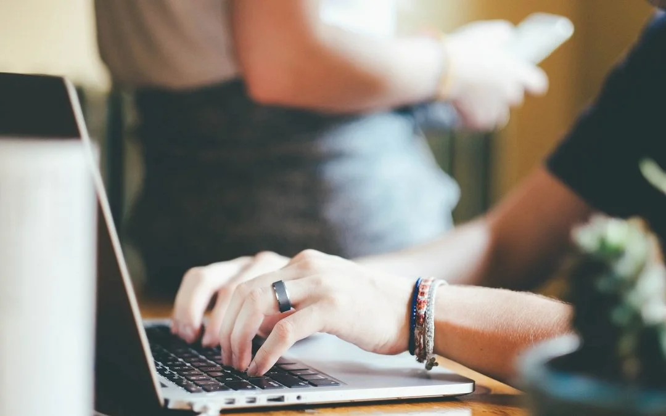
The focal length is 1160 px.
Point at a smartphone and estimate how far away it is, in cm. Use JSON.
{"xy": [540, 36], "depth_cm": 139.7}
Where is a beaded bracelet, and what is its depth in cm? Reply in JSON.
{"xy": [425, 322], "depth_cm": 83.2}
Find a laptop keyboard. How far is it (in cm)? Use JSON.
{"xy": [219, 375], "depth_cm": 76.6}
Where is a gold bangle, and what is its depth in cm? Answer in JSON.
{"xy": [444, 71], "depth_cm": 125.6}
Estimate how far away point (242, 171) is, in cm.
122.7
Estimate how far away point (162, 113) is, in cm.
125.3
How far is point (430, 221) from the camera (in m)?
1.318
